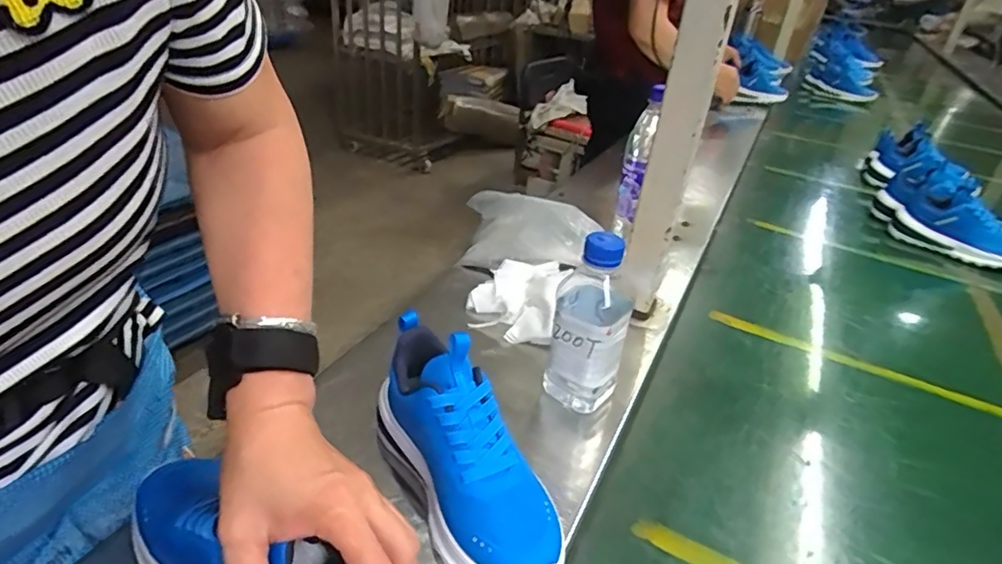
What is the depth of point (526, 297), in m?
0.63
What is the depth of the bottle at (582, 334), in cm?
50.2
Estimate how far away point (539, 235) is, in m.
0.67
